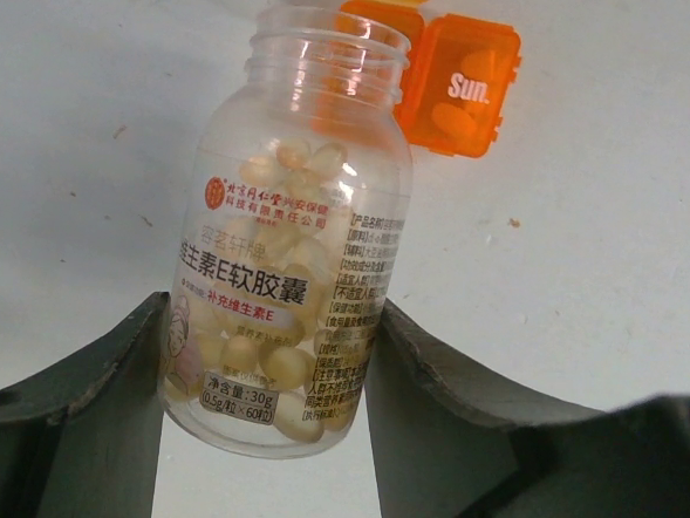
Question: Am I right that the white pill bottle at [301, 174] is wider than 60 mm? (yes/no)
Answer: no

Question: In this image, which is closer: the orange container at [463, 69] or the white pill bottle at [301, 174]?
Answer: white pill bottle

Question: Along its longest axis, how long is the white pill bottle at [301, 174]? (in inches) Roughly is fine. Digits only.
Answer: 4

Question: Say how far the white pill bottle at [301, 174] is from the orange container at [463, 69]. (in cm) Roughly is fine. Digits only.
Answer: 9

